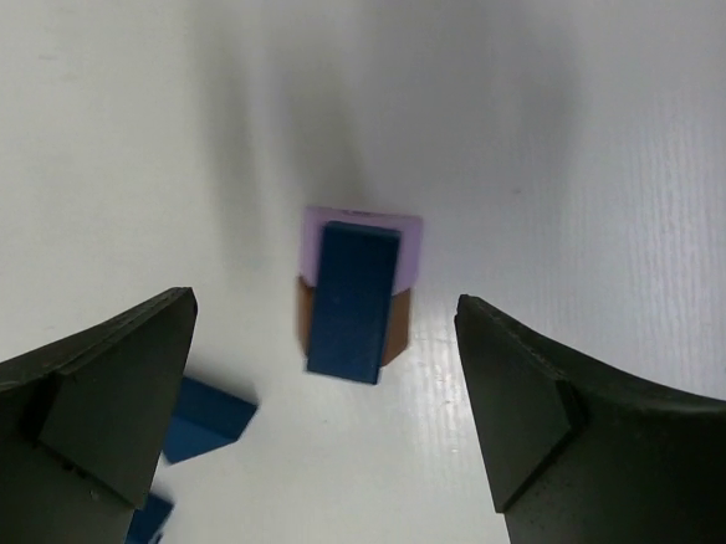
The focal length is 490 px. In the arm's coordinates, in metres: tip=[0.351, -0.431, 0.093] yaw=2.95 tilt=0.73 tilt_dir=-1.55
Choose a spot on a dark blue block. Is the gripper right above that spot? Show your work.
Dark blue block: at (149, 519)
Going straight down, the gripper lands at: (341, 282)
Offset right in the picture ~ -0.110 m
Offset up in the picture ~ -0.144 m
Picture right, in the arm's axes = (cos(yaw), sin(yaw)) = (cos(2.95), sin(2.95)) = (-0.982, 0.190)
Picture up, in the arm's axes = (-sin(yaw), cos(yaw)) = (-0.190, -0.982)
Move = offset right * picture right + offset up * picture up = -0.110 * (-0.982, 0.190) + (-0.144) * (-0.190, -0.982) = (0.135, 0.121) m
Goal = tip + move = (0.351, -0.431) + (0.135, 0.121) = (0.486, -0.310) m
Length of the move = sqrt(0.135**2 + 0.121**2) = 0.181 m
Lined up (within 0.02 m)? 0.181 >= 0.02, so no
